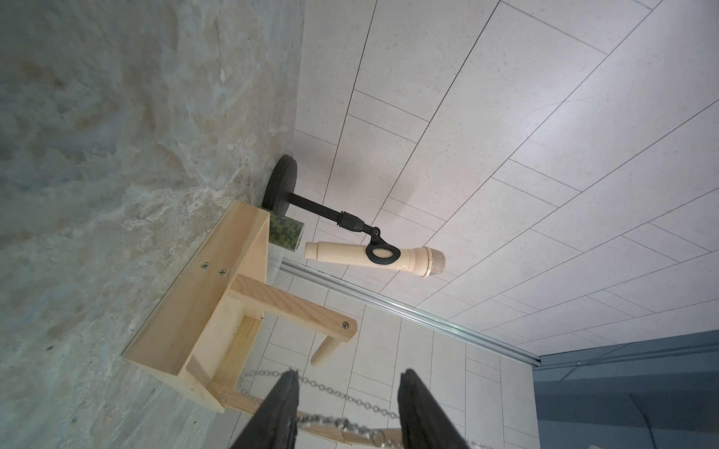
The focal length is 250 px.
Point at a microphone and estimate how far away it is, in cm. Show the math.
Location: (423, 260)
Edge pixels: (305, 256), (445, 263)
Size in the image = sqrt((445 - 305)**2 + (263 - 256)**2) = 140 px
Actual size ~ 22.5 cm
Depth = focal length * actual size / size in the image = 250 * 22.5 / 140 = 40.2 cm
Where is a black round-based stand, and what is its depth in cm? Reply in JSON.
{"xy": [283, 180], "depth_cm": 34.6}
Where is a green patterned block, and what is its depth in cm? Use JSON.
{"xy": [285, 228], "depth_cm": 31.9}
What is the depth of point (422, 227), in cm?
54.1
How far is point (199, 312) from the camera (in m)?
0.187
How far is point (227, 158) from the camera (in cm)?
20.8
